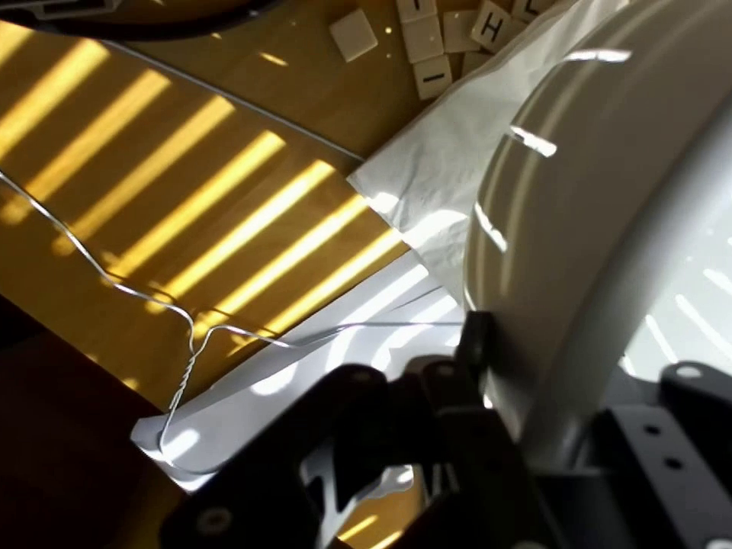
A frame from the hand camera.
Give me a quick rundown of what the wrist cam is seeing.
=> A large white rounded object, apparently a bowl, fills the right side, with dark gripper parts at the bottom. It's over a wooden surface with bright stripes of sunlight, some white paper or cloth, and a bent metal wire. A few small letter tiles sit near the top.
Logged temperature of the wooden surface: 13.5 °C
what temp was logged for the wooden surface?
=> 13.5 °C
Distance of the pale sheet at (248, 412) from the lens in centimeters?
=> 36.6cm
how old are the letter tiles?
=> Can't tell their age from a photo.
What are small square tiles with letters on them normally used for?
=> Spelling words in a word game.
